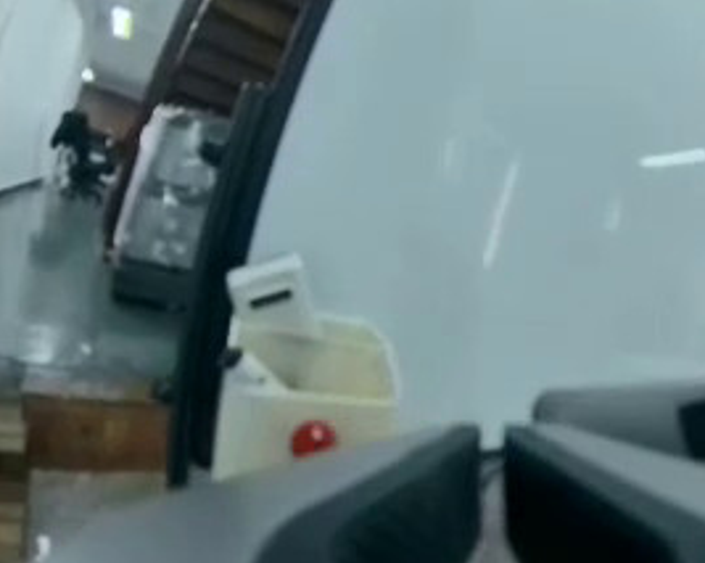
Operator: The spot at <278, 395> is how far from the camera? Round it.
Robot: Roughly 26 centimetres
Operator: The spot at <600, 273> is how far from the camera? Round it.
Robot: Roughly 45 centimetres
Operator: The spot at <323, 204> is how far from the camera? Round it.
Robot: Roughly 35 centimetres
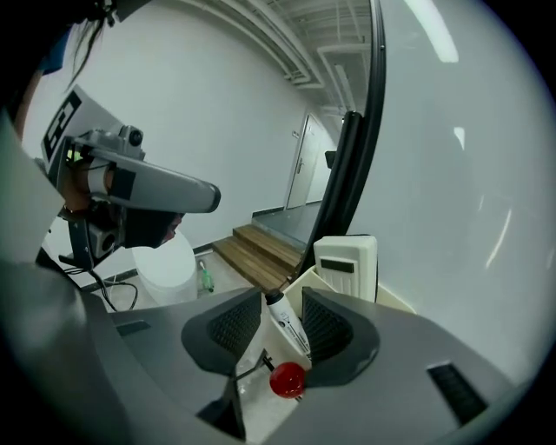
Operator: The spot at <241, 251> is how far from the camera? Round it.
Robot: Roughly 152 centimetres
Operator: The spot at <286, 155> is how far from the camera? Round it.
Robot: Roughly 208 centimetres
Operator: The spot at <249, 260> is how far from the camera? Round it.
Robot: Roughly 141 centimetres
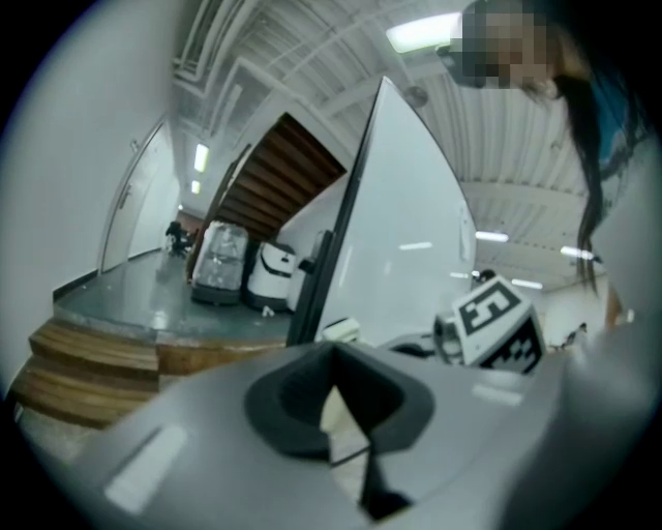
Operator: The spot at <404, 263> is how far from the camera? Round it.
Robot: Roughly 36 centimetres
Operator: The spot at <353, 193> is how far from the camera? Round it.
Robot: Roughly 26 centimetres
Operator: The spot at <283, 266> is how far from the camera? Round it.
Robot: Roughly 247 centimetres
